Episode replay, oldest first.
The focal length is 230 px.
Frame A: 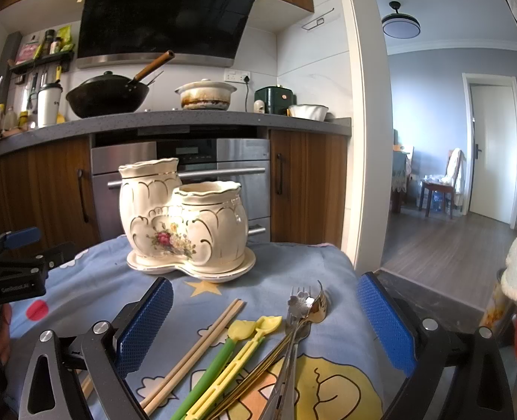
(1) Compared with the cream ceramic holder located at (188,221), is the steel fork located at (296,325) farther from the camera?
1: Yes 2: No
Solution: 2
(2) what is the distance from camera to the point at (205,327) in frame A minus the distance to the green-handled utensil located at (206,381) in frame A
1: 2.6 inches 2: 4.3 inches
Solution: 1
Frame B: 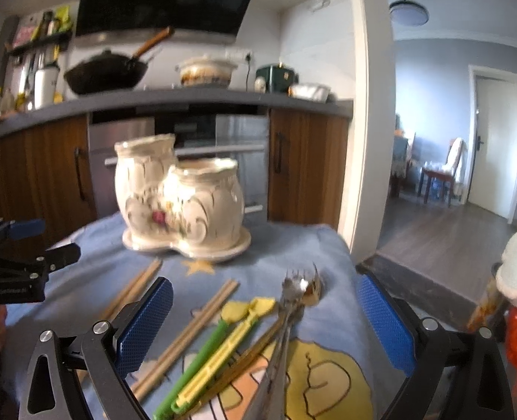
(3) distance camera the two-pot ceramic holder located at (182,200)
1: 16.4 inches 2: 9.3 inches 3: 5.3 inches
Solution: 2
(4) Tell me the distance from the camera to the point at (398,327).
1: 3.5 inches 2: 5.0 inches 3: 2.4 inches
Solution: 3
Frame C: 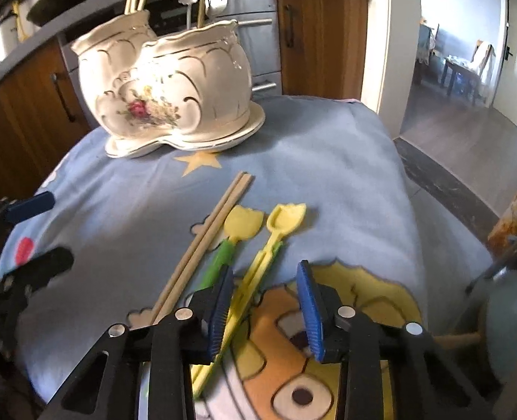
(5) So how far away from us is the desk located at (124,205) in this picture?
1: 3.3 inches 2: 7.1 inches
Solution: 2
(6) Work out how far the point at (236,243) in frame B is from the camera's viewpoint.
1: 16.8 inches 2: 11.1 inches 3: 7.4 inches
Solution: 2
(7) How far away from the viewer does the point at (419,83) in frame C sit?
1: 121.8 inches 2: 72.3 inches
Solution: 2
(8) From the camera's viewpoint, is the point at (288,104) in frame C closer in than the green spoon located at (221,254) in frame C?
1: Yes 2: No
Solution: 2
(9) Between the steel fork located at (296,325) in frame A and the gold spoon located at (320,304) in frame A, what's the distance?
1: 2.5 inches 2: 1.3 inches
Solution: 2
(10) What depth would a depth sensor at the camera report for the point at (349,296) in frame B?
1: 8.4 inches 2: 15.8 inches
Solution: 1
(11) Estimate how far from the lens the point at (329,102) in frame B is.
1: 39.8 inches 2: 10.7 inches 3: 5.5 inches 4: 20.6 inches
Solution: 1
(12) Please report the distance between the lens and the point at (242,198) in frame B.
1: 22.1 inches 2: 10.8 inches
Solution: 2
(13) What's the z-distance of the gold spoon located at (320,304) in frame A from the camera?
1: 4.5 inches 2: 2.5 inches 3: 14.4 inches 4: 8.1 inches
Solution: 4
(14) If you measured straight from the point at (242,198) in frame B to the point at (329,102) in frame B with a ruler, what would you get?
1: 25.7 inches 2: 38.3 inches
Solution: 2
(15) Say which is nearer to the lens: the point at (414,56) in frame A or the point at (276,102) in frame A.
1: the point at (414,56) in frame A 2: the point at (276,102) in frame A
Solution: 2
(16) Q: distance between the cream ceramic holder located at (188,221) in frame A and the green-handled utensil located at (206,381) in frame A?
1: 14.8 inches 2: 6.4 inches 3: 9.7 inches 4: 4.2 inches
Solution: 2
